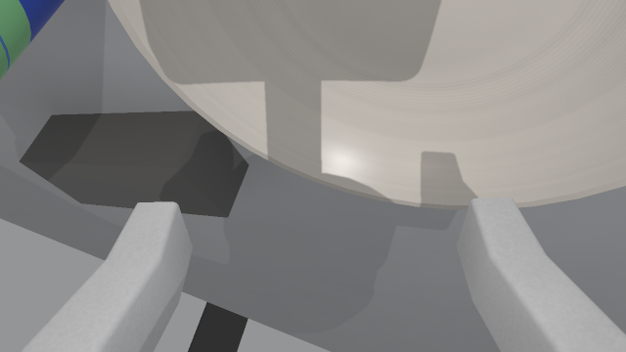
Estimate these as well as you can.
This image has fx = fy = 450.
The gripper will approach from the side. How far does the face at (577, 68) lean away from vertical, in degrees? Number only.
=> 55
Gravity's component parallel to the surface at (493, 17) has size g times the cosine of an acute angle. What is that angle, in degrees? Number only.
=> 90
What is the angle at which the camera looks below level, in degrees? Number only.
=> 29
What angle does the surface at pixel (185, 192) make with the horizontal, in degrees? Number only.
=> 0
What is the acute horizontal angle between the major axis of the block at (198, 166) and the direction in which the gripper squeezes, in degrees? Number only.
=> 19
